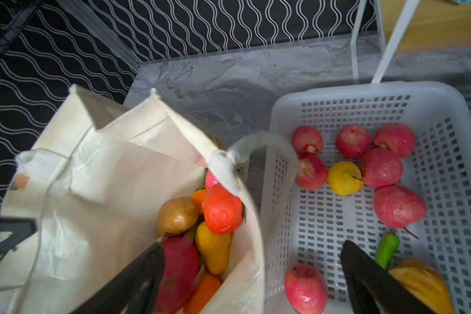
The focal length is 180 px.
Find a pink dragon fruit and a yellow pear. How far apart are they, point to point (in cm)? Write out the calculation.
Pink dragon fruit: pixel (182, 261), depth ≈ 27.7 cm
Yellow pear: pixel (210, 250), depth ≈ 30.6 cm
Offset across the image ≈ 3.7 cm
Depth offset = 30.6 - 27.7 = 2.9 cm
Total distance = sqrt(offset across the image^2 + depth offset^2) = sqrt(3.7^2 + 2.9^2) = 4.7 cm
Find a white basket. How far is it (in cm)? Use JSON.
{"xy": [369, 87], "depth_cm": 29.1}
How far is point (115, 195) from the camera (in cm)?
28.9
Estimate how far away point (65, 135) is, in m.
0.22
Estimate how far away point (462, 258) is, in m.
0.22
